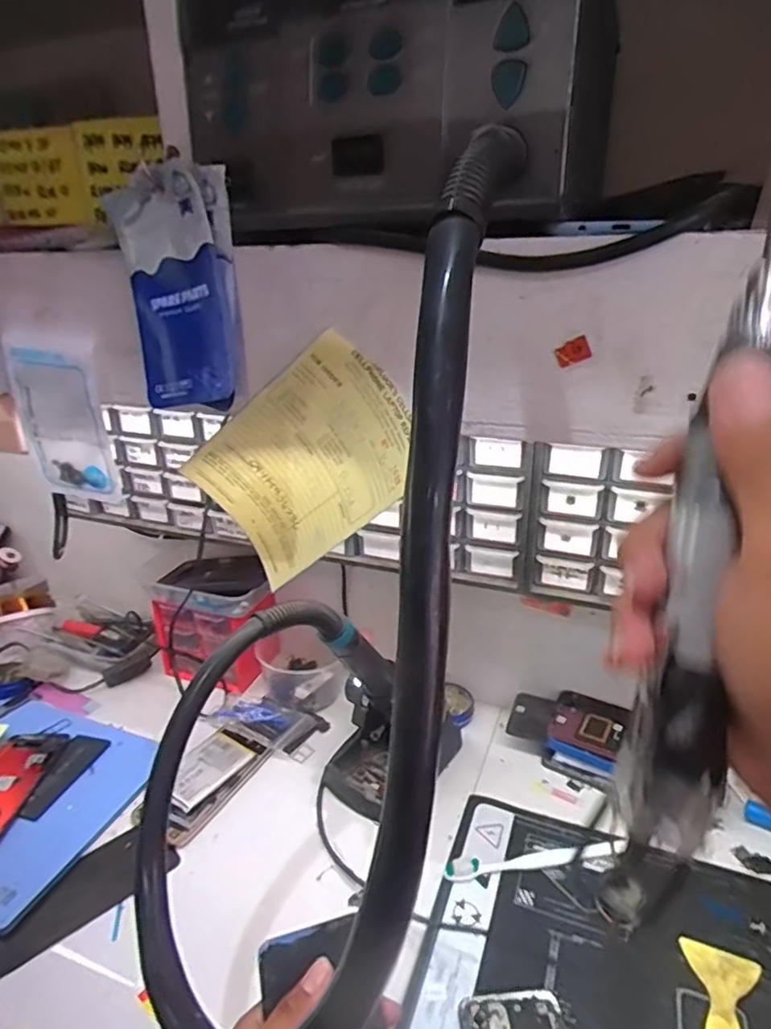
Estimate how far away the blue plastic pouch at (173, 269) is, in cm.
33.7
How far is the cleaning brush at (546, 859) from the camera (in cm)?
56.6
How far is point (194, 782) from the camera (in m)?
0.643
